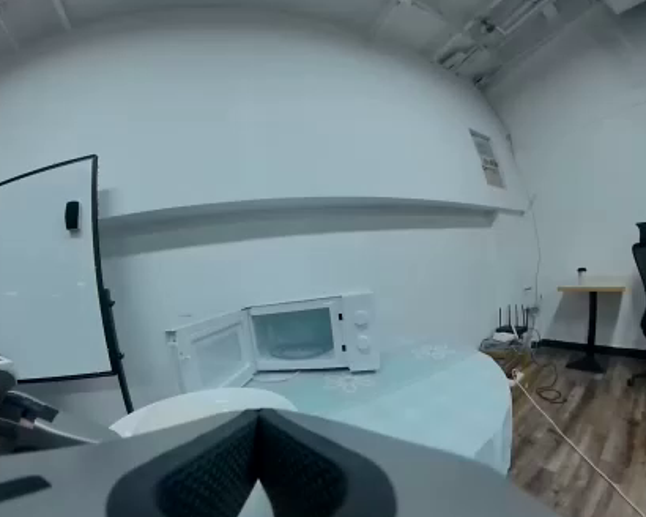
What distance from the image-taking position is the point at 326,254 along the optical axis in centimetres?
138.6

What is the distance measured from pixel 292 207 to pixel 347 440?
51.14 inches

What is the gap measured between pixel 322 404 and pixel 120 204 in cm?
114.8

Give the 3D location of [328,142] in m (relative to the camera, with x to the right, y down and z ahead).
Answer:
(0.052, -0.660, 1.339)

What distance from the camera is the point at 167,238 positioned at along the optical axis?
1.02m

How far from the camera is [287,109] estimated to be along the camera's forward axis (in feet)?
4.15

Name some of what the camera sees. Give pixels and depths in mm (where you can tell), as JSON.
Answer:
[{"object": "table", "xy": [443, 386], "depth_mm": 602}, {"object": "dish", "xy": [199, 410]}]

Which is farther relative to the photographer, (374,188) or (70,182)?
(374,188)

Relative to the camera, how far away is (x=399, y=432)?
43.4 cm

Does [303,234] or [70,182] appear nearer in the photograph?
[70,182]

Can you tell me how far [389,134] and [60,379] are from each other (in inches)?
88.36

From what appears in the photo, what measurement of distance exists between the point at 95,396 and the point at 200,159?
1.25 metres

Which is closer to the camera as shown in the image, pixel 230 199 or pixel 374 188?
pixel 230 199

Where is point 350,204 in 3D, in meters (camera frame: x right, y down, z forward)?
(0.169, -0.324, 1.459)

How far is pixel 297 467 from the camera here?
6.6cm

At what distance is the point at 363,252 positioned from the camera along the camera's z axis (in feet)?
4.91

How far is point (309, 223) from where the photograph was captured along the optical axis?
4.492 feet

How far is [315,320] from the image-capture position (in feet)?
2.88
